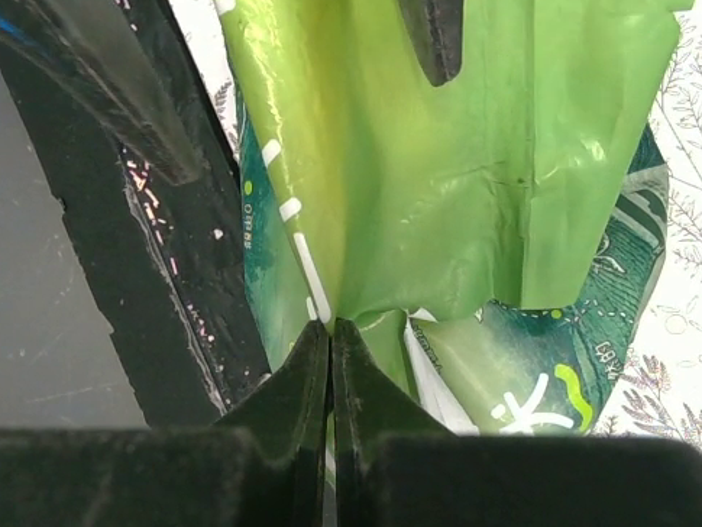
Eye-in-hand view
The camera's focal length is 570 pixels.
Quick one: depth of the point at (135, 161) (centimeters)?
~33.7 centimeters

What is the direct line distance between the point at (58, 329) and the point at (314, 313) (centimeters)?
~28.9 centimeters

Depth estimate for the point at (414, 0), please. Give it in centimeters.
~10.9 centimeters

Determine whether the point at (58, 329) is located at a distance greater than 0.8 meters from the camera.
no

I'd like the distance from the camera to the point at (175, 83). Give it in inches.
~12.8 inches

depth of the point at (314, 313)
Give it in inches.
~5.4 inches

